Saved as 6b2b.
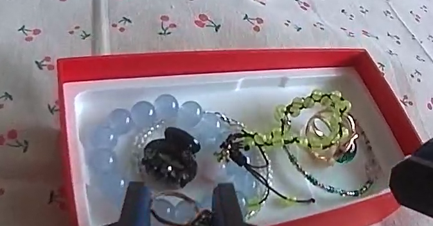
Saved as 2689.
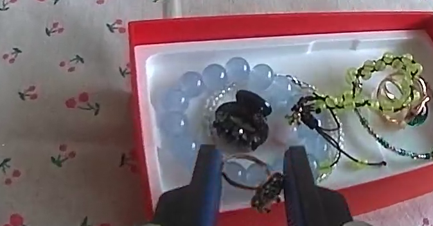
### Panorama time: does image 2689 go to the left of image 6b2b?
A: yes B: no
A

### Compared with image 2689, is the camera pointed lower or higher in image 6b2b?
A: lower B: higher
B

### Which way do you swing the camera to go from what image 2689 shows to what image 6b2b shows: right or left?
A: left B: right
B

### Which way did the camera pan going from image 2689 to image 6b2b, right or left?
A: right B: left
A

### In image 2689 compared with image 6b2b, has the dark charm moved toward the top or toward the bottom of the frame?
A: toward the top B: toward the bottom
A

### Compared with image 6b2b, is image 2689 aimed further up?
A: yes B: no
B

